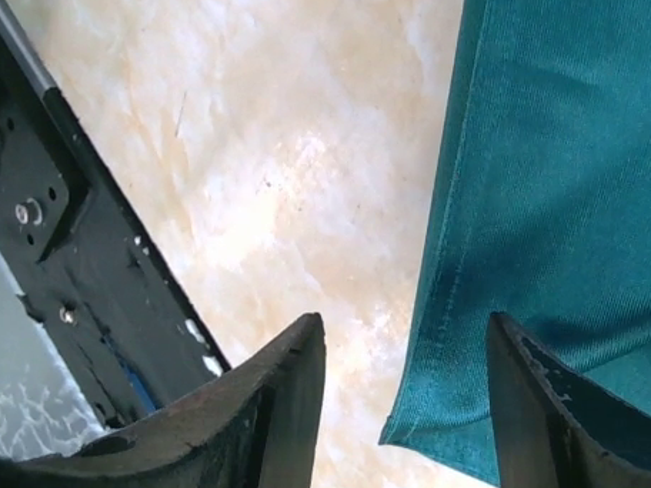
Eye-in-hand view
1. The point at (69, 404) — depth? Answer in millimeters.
The point at (69, 404) sits about 367 mm away.
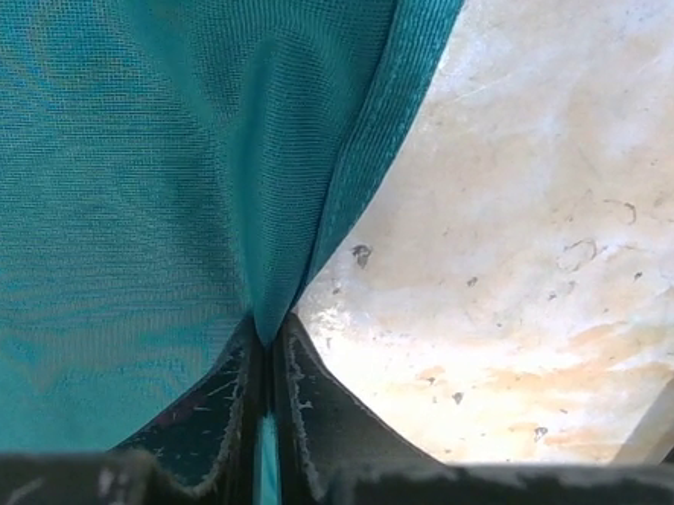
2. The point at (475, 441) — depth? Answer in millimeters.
The point at (475, 441) sits about 186 mm away.
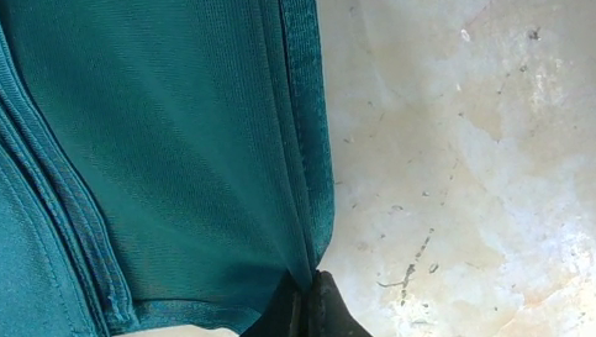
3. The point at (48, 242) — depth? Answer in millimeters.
The point at (48, 242) sits about 174 mm away.
